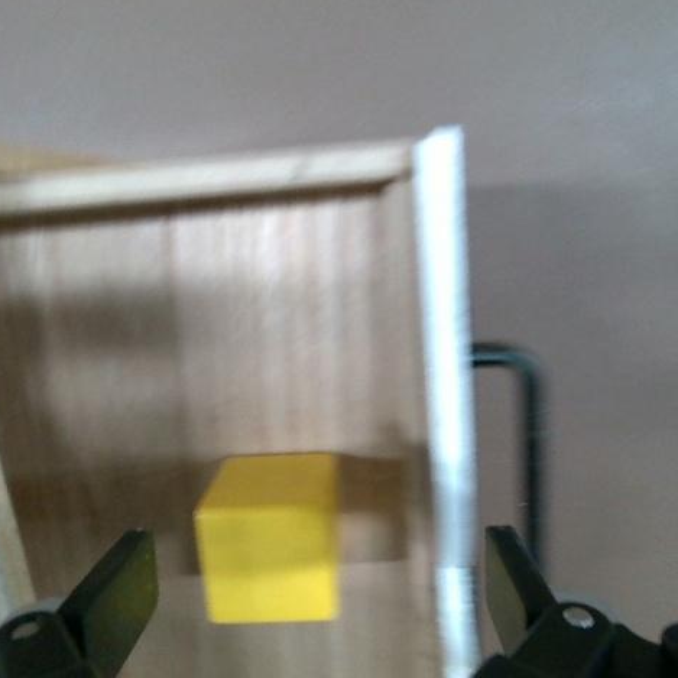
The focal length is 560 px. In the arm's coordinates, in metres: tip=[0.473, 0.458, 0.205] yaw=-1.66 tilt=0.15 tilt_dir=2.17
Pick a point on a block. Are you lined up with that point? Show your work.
Block: at (265, 518)
Where the gripper would land: (349, 440)
Error right in the image ≈ -0.022 m
Error up in the image ≈ -0.007 m
Image right, in the arm's axes = (cos(yaw), sin(yaw)) = (cos(-1.66), sin(-1.66)) = (-0.089, -0.996)
Image up, in the arm's axes = (-sin(yaw), cos(yaw)) = (0.996, -0.089)
Move = error right × image right + error up × image up = -0.022 × (-0.089, -0.996) + (-0.007) × (0.996, -0.089) = (-0.005, 0.023) m
Goal = tip + move = (0.473, 0.458) + (-0.005, 0.023) = (0.468, 0.481) m
Length of the move = √((-0.005)² + 0.023²) = 0.024 m
Lined up (within 0.02 m)? 0.024 ≥ 0.02, so no
